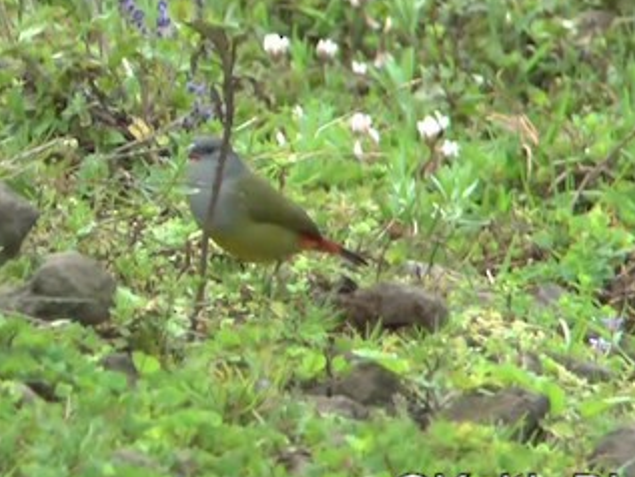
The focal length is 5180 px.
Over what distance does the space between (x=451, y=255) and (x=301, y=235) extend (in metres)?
1.37

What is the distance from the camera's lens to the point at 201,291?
12287mm

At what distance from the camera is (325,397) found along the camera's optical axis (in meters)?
11.6

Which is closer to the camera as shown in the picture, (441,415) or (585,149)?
(441,415)

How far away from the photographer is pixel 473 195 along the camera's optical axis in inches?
607

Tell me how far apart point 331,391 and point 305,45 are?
20.4ft

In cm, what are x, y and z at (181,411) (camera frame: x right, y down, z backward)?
(-28, 36, -1079)

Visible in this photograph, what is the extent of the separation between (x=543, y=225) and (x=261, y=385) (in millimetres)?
3909

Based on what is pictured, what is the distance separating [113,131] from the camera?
14298 millimetres

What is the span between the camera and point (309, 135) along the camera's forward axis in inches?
619

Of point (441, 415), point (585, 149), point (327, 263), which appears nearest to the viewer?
point (441, 415)

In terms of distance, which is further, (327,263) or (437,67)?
(437,67)

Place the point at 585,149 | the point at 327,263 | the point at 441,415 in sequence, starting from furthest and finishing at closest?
the point at 585,149 > the point at 327,263 > the point at 441,415

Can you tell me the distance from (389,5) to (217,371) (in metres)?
6.81

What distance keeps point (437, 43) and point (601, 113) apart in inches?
42.0

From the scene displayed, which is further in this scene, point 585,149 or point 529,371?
point 585,149

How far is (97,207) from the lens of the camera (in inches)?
538

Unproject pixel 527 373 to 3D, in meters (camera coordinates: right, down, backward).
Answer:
(0.49, 0.31, -11.98)

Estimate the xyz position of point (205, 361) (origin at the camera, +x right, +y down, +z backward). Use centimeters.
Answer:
(-25, 27, -1151)

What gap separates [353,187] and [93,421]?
15.6 ft

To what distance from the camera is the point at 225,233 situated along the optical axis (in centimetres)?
1280

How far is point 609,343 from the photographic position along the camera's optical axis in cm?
1325

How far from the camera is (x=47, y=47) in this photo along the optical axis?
47.8ft
